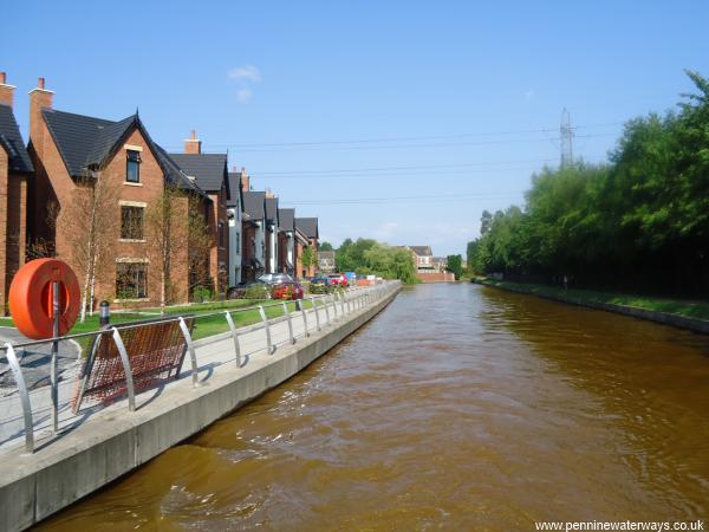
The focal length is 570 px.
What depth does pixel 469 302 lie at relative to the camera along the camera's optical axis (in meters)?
42.8

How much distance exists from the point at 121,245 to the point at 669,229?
2569 centimetres

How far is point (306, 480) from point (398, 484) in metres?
1.01

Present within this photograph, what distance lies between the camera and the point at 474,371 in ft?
41.3

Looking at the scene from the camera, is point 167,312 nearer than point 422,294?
Yes

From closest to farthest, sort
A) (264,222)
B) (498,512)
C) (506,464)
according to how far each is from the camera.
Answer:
(498,512), (506,464), (264,222)

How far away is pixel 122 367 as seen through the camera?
711cm

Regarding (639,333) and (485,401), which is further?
(639,333)

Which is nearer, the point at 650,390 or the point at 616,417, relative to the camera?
the point at 616,417

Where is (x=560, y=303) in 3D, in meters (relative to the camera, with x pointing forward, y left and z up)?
(42.72, -15.59, -2.81)

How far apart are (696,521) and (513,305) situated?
3475 cm

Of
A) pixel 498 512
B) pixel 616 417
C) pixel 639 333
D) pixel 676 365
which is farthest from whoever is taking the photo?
pixel 639 333

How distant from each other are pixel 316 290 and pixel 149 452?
115ft

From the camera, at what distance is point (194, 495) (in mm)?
5785

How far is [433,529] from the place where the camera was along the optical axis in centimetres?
506

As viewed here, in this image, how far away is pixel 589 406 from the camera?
376 inches

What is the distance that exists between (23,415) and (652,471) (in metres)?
6.78

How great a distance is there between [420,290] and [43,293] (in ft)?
218

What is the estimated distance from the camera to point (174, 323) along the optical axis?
328 inches

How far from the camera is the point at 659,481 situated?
6203mm

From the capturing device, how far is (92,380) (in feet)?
21.9

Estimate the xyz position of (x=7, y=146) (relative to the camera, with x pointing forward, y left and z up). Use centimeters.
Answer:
(2211, 1357, 469)

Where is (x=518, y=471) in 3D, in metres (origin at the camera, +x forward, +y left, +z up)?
(6.47, -1.87, -2.35)
